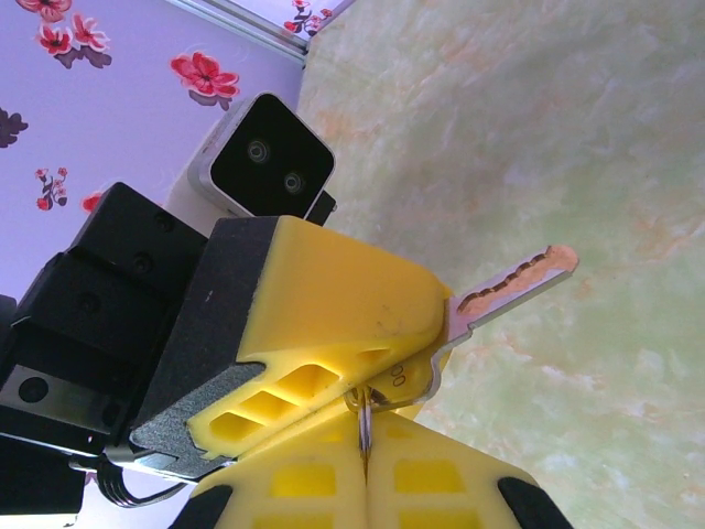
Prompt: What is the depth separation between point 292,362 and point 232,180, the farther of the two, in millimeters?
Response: About 71 mm.

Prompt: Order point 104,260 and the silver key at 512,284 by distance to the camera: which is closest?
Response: The silver key at 512,284.

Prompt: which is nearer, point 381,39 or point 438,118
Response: Point 438,118.

